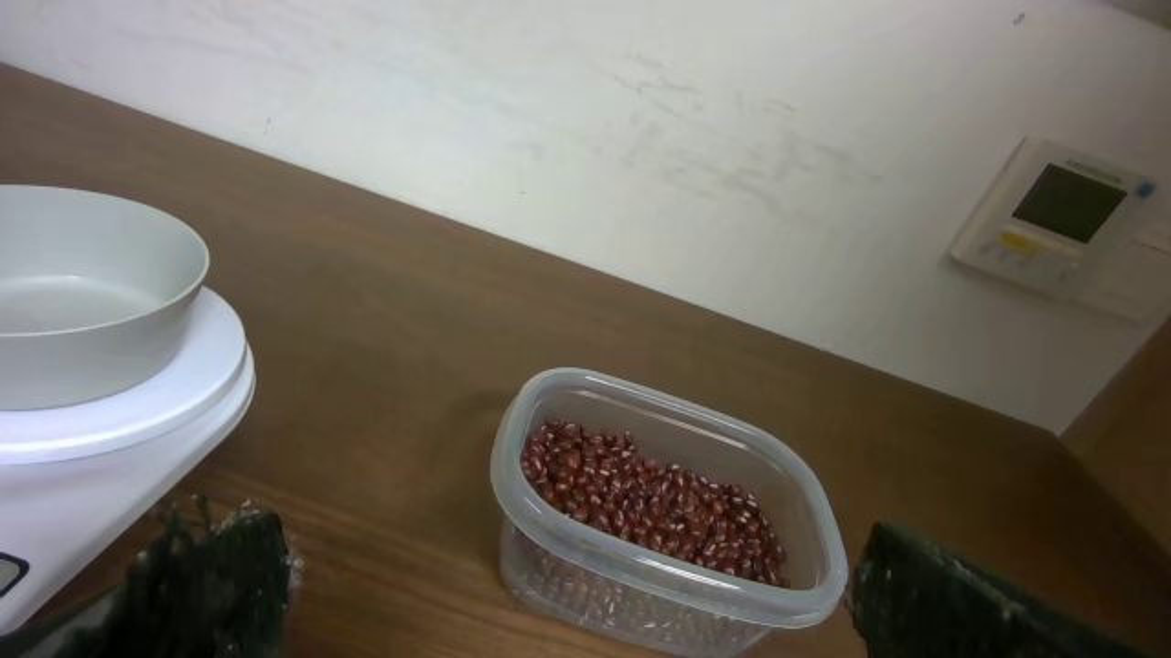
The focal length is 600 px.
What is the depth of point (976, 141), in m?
0.535
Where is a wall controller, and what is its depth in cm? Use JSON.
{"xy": [1067, 229], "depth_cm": 55.3}
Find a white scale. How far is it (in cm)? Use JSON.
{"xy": [96, 456], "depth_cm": 23.9}
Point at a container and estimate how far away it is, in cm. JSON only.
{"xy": [103, 262], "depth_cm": 29.3}
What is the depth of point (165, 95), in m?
0.588
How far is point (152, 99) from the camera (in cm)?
59.1
